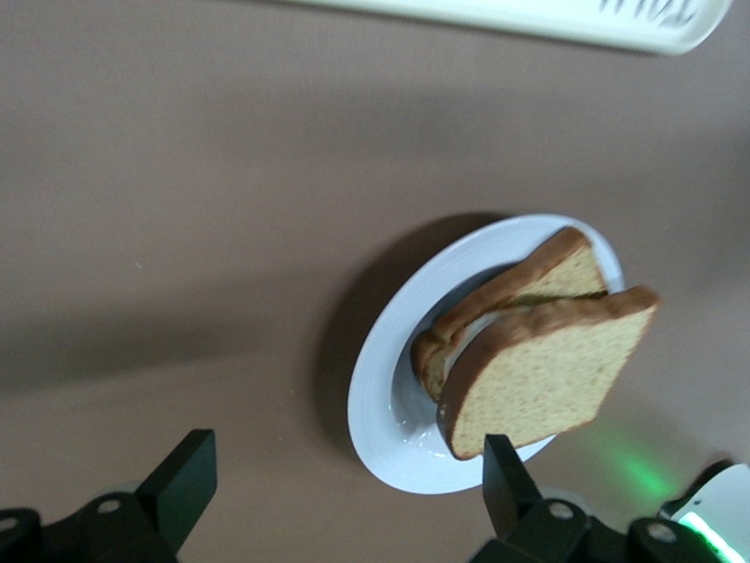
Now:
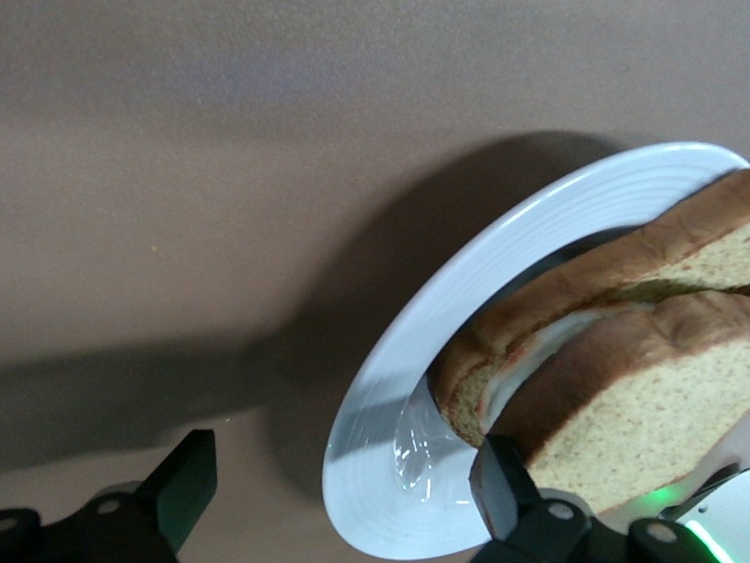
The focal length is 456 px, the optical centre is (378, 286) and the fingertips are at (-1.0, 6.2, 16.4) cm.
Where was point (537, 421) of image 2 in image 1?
[464, 375]
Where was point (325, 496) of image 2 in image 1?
[351, 432]
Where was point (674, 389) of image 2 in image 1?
[542, 356]
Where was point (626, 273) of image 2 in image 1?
[511, 289]
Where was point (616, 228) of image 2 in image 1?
[504, 263]
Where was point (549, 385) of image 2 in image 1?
[468, 357]
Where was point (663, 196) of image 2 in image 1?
[529, 244]
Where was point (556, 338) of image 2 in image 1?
[476, 330]
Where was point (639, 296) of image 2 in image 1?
[524, 302]
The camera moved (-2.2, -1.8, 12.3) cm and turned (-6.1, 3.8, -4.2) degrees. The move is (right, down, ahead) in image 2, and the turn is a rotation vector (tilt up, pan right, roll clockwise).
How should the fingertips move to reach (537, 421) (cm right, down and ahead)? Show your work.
Same point in image 1: (464, 375)
Lens distortion: small
Corrected for the turn = (464, 375) rotated by (6.1, -3.8, 4.2) degrees = (427, 330)
Disparity in x = 427 − 537 = -110 px
Pixels from centre = 427 − 378 = 49 px
Depth = (focal length × move right − pixels from centre × move ahead) / disparity = (456 × (-2.2) − 49 × 12.3) / (-110) = (-1003.2 − 602.7) / (-110) = -1605.9 / (-110) = 14.6 cm
Right of the camera = (x − centre x) × depth / focal length = (537 − 378) × 14.6 / 456 = 5.1 cm
Down from the camera = (y − centre y) × depth / focal length = (421 − 286) × 14.6 / 456 = 4.3 cm
Offset = (right, down, depth) − fingertips = (5.1, 4.3, 14.6) − (-1.0, 6.2, 16.4) = (6.1, -1.9, -1.8) cm
Between the fingers? no
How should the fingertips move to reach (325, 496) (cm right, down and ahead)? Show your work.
Same point in image 1: (351, 432)
Lens distortion: small
Corrected for the turn = (351, 432) rotated by (6.1, -3.8, 4.2) degrees = (313, 377)
Disparity in y = 377 − 496 = -119 px
Pixels from centre = 377 − 286 = 91 px
Depth = (focal length × move down − pixels from centre × move ahead) / disparity = (456 × (-1.8) − 91 × 12.3) / (-119) = (-820.8 − 1119.3) / (-119) = -1940.1 / (-119) = 16.3 cm
Right of the camera = (x − centre x) × depth / focal length = (325 − 378) × 16.3 / 456 = -1.9 cm
Down from the camera = (y − centre y) × depth / focal length = (496 − 286) × 16.3 / 456 = 7.5 cm
Offset = (right, down, depth) − fingertips = (-1.9, 7.5, 16.3) − (-1.0, 6.2, 16.4) = (-0.9, 1.3, -0.1) cm
Between the fingers? maybe
